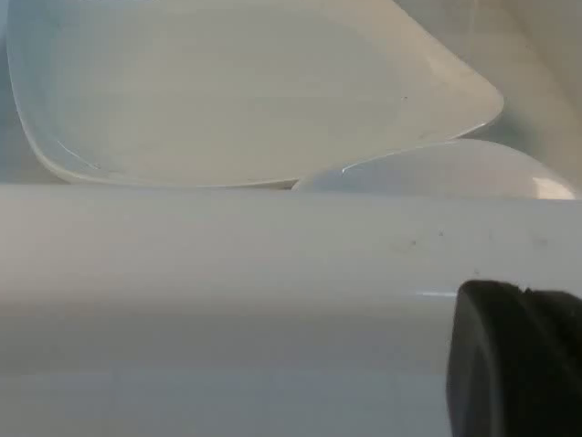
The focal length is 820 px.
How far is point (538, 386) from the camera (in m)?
0.088
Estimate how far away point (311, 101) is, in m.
0.442
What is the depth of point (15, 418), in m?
0.168
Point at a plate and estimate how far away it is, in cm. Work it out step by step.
Position in the image: (233, 76)
Endpoints: (14, 98), (452, 54)
Span in pixels = √((452 − 14)² + (98 − 54)²) = 440 px
Actual span ≈ 24.8 cm
Depth = focal length × actual span / span in pixels = 820 × 24.8 / 440 = 46.2 cm
